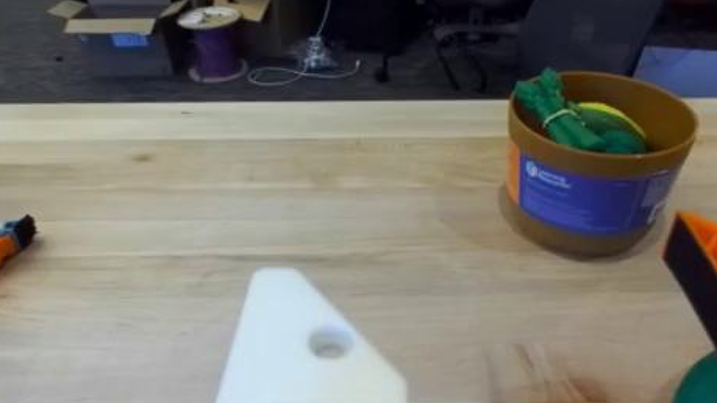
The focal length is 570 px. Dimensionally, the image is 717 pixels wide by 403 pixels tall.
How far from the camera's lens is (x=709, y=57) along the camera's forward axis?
1.42 meters

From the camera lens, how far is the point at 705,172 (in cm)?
51.6

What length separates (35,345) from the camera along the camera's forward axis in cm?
39.3

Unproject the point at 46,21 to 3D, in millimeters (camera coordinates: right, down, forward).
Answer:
(-1962, -1138, 3761)

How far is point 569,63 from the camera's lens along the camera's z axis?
1335 mm

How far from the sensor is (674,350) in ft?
1.16

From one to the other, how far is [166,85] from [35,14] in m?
1.58

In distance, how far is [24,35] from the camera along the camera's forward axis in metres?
3.57

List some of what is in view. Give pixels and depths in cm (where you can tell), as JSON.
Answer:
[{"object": "dark green vegetable", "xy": [706, 399], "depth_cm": 29.4}, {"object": "blue bucket", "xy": [594, 177], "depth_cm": 37.6}, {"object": "bare white holder", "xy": [305, 364]}]

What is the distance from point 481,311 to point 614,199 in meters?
0.12

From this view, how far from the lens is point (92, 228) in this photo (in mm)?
494

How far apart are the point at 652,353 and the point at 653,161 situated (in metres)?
0.12

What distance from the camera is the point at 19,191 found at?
0.55 m

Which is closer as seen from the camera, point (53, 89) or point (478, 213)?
point (478, 213)

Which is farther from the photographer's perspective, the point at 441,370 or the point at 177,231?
the point at 177,231

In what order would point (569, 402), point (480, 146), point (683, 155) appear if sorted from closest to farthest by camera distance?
point (569, 402)
point (683, 155)
point (480, 146)

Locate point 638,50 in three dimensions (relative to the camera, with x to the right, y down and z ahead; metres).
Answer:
(0.571, -0.308, 1.124)

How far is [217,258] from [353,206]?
4.80 inches
